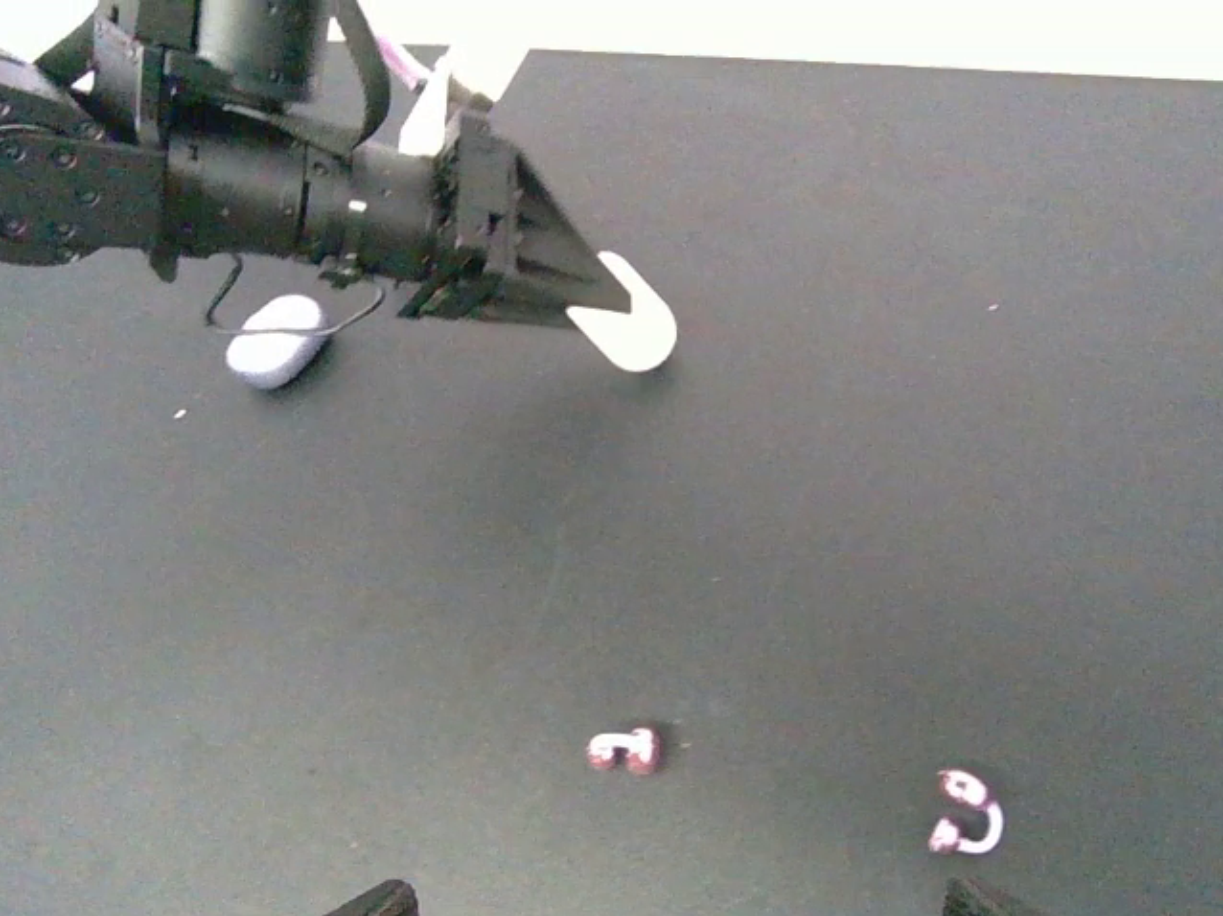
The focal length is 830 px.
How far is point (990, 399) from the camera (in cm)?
39.7
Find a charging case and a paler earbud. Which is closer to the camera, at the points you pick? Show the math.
Charging case: pixel (276, 342), depth ≈ 47.5 cm
Paler earbud: pixel (993, 824), depth ≈ 28.7 cm
Comparison: 28.7 < 47.5
Closer to the camera: paler earbud
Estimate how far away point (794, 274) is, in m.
0.468
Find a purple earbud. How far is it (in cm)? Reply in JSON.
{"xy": [643, 746], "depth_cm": 31.8}
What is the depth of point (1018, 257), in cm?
44.7
